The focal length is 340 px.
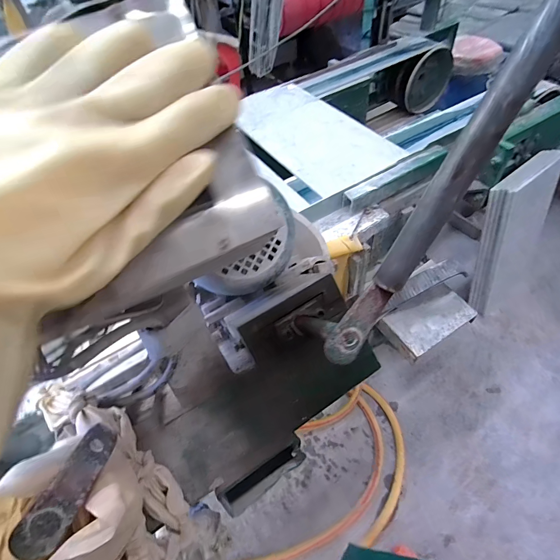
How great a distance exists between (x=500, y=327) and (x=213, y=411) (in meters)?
1.585

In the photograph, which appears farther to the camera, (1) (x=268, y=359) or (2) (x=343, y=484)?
(2) (x=343, y=484)

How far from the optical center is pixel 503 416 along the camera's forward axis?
1278 mm

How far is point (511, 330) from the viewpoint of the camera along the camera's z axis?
1.518m

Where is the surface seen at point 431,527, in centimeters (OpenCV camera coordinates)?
(47.1, 77.0, 107.0)

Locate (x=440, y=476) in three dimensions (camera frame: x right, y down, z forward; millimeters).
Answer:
(546, 668, 1172)

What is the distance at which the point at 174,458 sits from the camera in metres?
0.336

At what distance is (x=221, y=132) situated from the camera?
204mm

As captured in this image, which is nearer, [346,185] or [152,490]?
[152,490]

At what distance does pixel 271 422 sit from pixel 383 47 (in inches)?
62.46

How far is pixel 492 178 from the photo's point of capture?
113.4 centimetres

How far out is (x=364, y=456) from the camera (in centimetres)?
121.3

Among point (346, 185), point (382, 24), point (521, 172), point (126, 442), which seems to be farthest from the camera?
point (382, 24)

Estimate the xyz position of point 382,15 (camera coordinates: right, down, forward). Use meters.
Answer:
(0.399, -1.025, 1.336)

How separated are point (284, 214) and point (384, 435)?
112.3 cm

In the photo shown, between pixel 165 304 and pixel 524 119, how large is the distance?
1.323 metres

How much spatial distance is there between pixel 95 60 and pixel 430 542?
1371 mm

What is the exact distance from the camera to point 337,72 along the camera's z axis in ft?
4.437

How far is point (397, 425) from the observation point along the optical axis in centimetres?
127.1

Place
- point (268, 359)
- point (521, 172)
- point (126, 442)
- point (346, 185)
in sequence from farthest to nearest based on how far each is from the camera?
1. point (521, 172)
2. point (346, 185)
3. point (268, 359)
4. point (126, 442)

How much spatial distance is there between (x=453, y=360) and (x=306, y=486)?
78.0 centimetres

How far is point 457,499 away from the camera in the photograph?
44.31 inches

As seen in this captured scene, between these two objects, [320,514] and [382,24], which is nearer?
[320,514]
